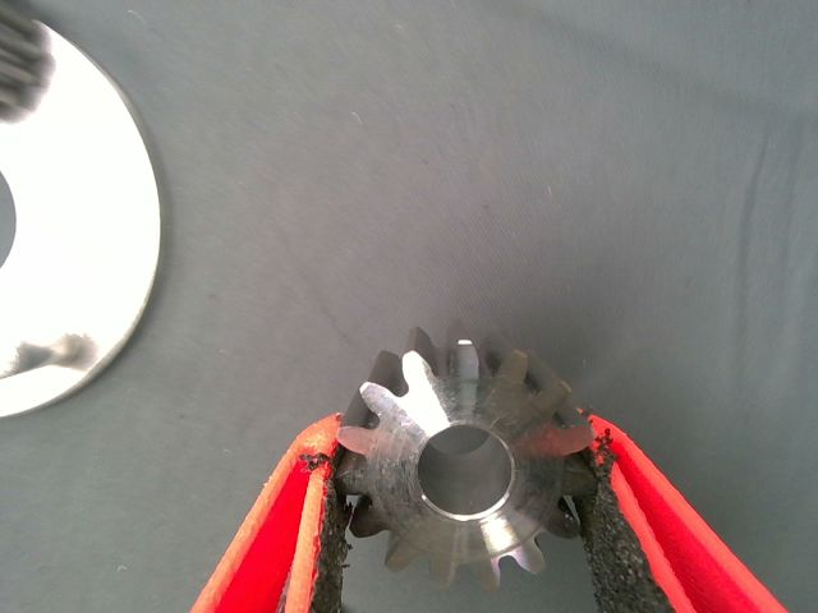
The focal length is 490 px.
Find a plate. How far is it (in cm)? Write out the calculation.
Location: (90, 244)
Opposite edges: (81, 51), (81, 387)
Size in the image = 387 - 51 = 336 px
Actual size ≈ 10.9 cm
Depth = focal length * actual size / size in the image = 490 * 10.9 / 336 = 15.9 cm
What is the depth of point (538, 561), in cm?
7.8
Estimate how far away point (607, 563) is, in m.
0.074
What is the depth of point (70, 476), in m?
0.177
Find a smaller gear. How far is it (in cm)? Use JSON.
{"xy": [416, 428], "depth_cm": 7.5}
